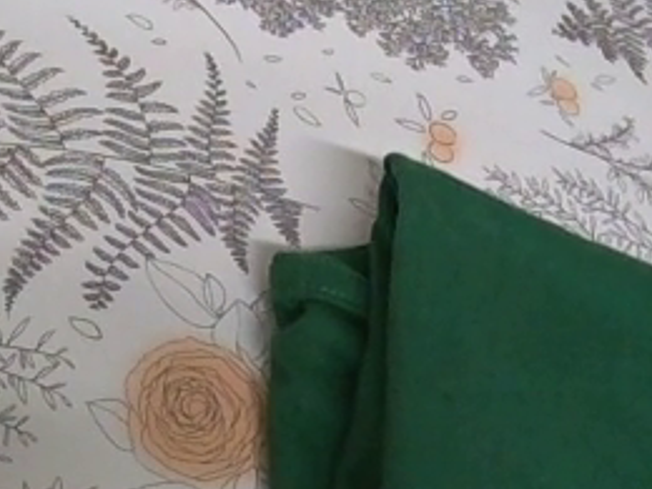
The depth at the surface at [224, 8] is 324 millimetres.
The distance between the lens and the surface at [407, 26] is 354 millimetres.
Seen from the camera, the surface at [520, 349] lies at a depth of 279 millimetres.
From the camera's viewpoint, the farther of the surface at [184, 119] and the surface at [284, 382] is the surface at [184, 119].
From the lens, the surface at [517, 377] is about 273 millimetres away.
The surface at [6, 119] is at a depth of 269 millimetres.
